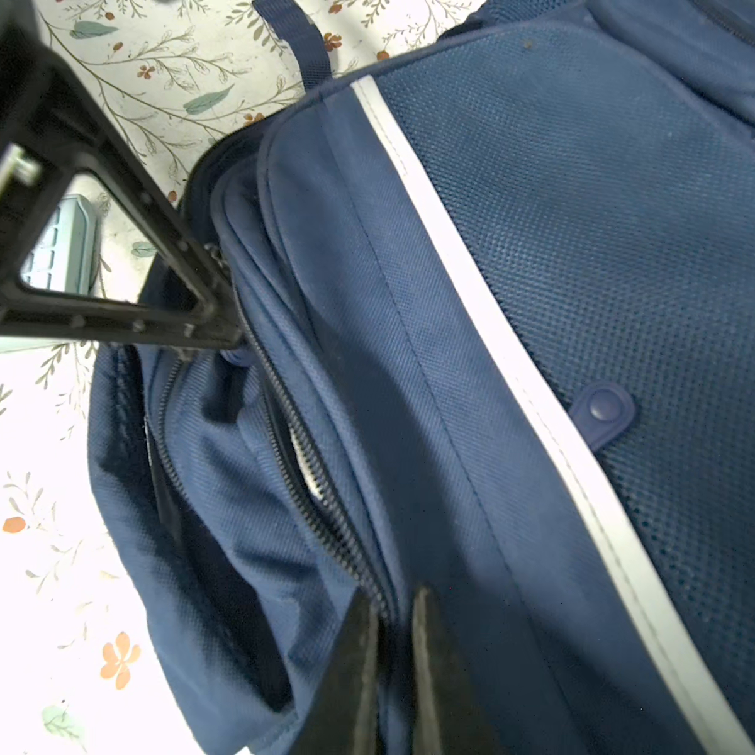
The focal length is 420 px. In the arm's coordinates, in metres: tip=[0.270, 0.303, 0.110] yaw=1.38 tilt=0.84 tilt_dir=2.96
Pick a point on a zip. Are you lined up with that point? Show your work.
Zip: pixel (329, 536)
Going straight down, the gripper lands at: (395, 609)
Offset right in the image ≈ -0.014 m
Offset up in the image ≈ 0.014 m
Image right, in the arm's axes = (cos(yaw), sin(yaw)) = (cos(1.38), sin(1.38)) = (0.190, 0.982)
Image up, in the arm's axes = (-sin(yaw), cos(yaw)) = (-0.982, 0.190)
Move = offset right * image right + offset up * image up = -0.014 * (0.190, 0.982) + 0.014 * (-0.982, 0.190) = (-0.016, -0.011) m
Target = tip + move = (0.270, 0.303) + (-0.016, -0.011) = (0.254, 0.292) m
Distance to move = sqrt((-0.016)^2 + (-0.011)^2) = 0.019 m
Lined up (within 0.02 m)? 0.019 < 0.02, so yes
